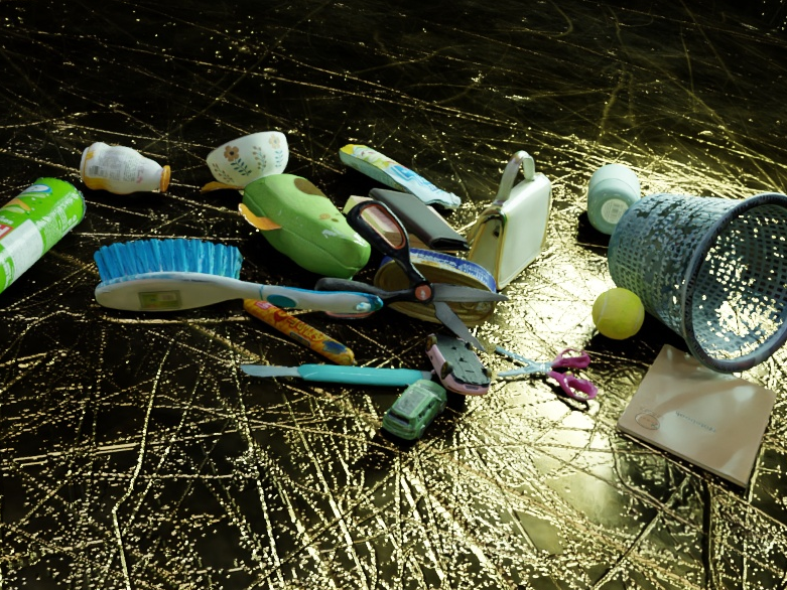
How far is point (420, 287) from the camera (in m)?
1.060
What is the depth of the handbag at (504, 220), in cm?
122.9
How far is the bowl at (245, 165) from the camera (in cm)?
128.4
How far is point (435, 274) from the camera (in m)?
1.094
